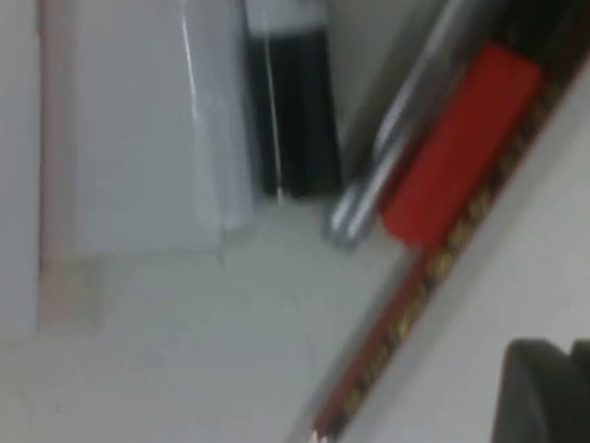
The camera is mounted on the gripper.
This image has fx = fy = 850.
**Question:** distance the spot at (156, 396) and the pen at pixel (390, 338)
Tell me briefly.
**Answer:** Approximately 2.4 in.

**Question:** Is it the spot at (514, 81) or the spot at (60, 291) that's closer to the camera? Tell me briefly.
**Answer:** The spot at (514, 81), by the look of it.

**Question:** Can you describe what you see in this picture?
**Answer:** I see a blurry close-up of several slim, pen-like items, including a silver one, a red-and-black one and a dark red patterned one, next to some whitish flat items on a pale surface, with a dark gripper tip at the lower right.

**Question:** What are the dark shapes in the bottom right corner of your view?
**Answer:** They look like the dark tips of my own gripper.

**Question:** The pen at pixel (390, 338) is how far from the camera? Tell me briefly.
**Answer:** Maybe 7.6 in.

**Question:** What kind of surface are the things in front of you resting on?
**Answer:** They are resting on a plain, pale, whitish surface.

